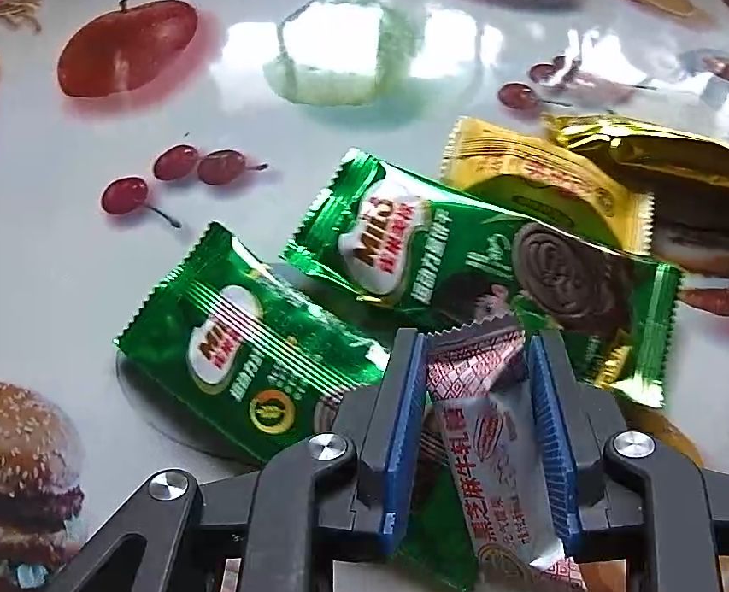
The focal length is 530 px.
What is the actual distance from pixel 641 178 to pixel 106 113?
0.235 meters

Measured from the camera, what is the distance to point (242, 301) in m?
0.156

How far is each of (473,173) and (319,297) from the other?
0.228ft

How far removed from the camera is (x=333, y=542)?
7.5 centimetres

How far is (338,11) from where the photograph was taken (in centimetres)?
24.4

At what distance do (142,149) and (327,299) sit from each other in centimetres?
10.9

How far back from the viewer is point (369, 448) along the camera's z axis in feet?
0.280

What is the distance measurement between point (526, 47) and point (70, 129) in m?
0.226

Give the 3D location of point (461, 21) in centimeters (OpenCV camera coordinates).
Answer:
(4.6, -14.0, 24.1)

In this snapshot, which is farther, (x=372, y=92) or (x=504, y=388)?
(x=372, y=92)

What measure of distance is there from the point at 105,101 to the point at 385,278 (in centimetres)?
16.4

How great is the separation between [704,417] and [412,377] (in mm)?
115

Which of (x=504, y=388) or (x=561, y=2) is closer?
(x=504, y=388)

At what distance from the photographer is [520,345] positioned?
0.111 m

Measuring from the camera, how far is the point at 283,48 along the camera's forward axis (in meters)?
0.230

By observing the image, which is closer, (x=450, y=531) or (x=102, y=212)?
(x=450, y=531)

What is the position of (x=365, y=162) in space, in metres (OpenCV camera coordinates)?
(0.000, -0.047, 0.183)

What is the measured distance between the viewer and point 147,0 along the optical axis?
0.254 meters

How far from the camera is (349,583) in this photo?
0.134m

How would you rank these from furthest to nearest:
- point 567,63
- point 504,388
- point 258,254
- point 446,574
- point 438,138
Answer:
point 567,63 → point 438,138 → point 258,254 → point 446,574 → point 504,388

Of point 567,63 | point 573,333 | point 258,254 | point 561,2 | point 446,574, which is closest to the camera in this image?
point 446,574

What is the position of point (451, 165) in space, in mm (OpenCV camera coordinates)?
(31, -48, 186)

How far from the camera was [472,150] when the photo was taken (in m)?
0.184
